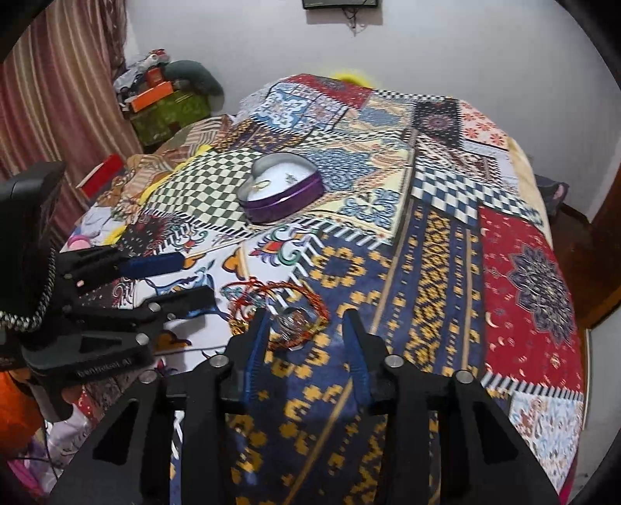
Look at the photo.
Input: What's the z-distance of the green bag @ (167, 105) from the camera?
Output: 44.0 inches
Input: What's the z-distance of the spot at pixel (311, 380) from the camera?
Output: 4.7 inches
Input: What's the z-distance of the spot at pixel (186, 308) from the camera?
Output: 5.8 inches
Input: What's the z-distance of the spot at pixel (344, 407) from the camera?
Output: 4.0 inches
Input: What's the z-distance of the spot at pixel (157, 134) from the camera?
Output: 50.1 inches
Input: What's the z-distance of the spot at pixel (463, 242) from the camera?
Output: 7.8 inches
